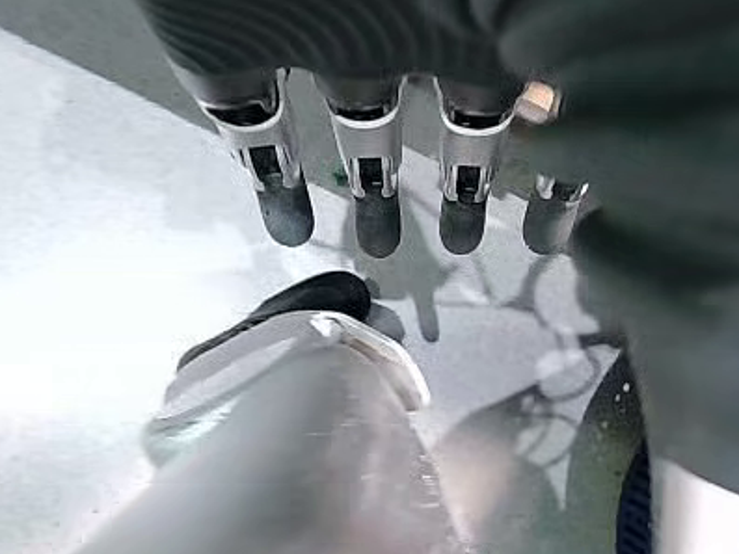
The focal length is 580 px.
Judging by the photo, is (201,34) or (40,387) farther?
(40,387)

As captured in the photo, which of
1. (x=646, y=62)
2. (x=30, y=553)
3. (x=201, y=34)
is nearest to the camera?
(x=646, y=62)

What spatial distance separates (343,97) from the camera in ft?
0.455

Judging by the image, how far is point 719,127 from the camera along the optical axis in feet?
0.171

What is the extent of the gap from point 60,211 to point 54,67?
122 mm

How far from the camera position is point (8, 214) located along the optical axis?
56.0 cm

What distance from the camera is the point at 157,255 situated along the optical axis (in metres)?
0.577

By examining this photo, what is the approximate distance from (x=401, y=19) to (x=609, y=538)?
0.717 meters

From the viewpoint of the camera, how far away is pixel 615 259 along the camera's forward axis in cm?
7.9

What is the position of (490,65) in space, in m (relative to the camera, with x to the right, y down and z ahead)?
(0.017, -0.029, 0.085)

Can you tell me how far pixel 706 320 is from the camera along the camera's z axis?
0.072 metres

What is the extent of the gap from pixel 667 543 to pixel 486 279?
0.529 metres

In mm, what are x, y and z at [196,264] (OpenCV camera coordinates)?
(-164, -8, 583)

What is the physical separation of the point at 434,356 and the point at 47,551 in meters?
0.419

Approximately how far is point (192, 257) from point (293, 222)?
43.8 centimetres

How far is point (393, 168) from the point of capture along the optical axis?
0.168m

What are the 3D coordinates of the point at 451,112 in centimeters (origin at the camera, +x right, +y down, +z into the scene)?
(1.9, -3.8, 14.3)

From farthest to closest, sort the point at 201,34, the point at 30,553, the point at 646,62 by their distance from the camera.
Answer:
1. the point at 30,553
2. the point at 201,34
3. the point at 646,62

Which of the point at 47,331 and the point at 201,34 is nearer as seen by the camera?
the point at 201,34

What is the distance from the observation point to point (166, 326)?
57.6cm

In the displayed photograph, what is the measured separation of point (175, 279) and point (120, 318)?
6.2cm

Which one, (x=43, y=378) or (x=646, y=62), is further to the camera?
(x=43, y=378)

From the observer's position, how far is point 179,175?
0.583 m
